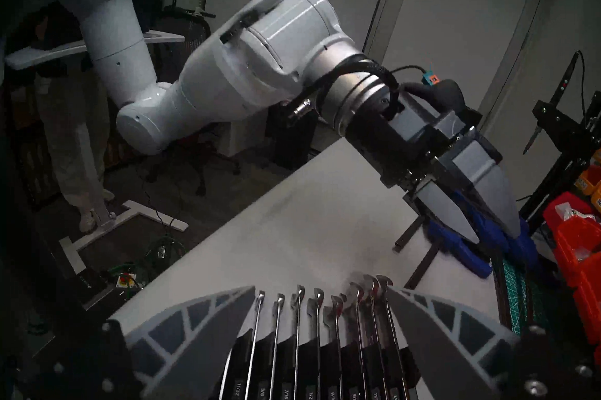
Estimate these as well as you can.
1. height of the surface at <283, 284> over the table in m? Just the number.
0.000
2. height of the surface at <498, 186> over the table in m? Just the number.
0.190
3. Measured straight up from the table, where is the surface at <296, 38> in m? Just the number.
0.227
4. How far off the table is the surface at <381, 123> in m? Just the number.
0.186
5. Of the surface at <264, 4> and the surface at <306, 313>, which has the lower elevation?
surface at <306, 313>
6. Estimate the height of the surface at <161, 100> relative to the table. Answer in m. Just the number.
0.090
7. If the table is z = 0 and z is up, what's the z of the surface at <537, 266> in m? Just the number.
0.033
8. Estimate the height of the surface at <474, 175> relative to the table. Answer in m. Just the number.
0.191
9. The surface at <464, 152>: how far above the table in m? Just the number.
0.200
